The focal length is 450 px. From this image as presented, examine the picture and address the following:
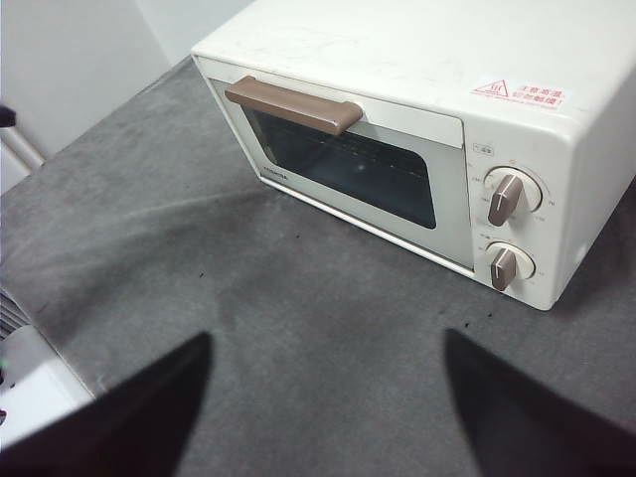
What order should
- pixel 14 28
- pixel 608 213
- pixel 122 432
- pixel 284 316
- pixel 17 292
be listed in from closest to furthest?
pixel 122 432
pixel 608 213
pixel 284 316
pixel 17 292
pixel 14 28

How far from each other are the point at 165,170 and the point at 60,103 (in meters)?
0.914

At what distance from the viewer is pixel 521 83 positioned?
0.860 feet

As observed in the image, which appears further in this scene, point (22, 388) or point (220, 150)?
point (220, 150)

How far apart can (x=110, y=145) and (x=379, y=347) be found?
24.29 inches

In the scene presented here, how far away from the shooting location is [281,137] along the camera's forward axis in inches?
18.83

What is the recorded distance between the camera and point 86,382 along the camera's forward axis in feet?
1.544

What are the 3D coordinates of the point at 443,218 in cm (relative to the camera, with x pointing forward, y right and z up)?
(36.2, 9.5, 1.5)

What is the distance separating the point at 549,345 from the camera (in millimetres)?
364

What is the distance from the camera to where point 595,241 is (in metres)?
0.409

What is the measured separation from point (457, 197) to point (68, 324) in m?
0.469

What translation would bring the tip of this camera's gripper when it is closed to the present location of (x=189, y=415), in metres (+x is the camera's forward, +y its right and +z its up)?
(-0.018, -0.033, -0.012)

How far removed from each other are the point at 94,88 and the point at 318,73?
1314mm

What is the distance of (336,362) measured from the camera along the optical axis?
0.407 meters

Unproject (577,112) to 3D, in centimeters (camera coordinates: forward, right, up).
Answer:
(23.5, 13.2, 6.5)

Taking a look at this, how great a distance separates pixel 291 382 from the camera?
16.03 inches

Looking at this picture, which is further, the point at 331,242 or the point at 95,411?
the point at 331,242

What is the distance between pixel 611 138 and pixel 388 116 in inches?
5.46

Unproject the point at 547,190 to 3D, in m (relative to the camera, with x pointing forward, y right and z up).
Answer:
(0.261, 0.128, 0.027)

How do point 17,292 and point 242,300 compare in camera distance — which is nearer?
point 242,300

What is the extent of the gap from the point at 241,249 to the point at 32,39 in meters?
1.141

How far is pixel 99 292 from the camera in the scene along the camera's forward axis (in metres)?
0.551

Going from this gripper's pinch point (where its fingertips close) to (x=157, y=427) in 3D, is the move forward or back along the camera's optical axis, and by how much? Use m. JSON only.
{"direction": "back", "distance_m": 0.033}

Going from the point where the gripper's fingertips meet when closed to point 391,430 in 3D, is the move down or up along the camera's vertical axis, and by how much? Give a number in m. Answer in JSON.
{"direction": "down", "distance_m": 0.124}

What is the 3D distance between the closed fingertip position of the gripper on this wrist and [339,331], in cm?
30.8

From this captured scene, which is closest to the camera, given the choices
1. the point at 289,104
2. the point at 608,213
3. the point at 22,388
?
the point at 289,104

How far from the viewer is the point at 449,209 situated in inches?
13.64
